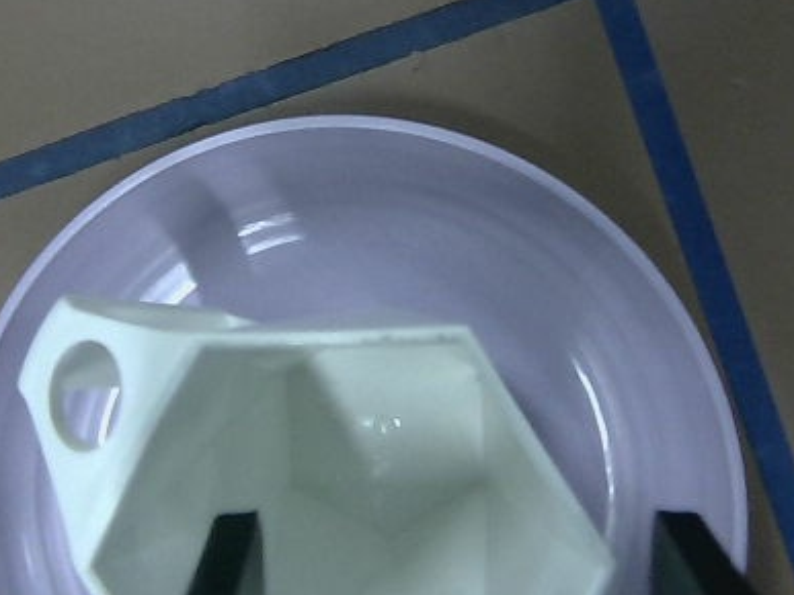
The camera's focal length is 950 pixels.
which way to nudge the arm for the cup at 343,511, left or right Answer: left
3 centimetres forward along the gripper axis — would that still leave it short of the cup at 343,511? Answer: yep
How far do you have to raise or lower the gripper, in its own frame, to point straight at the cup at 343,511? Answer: down by 2.5 centimetres
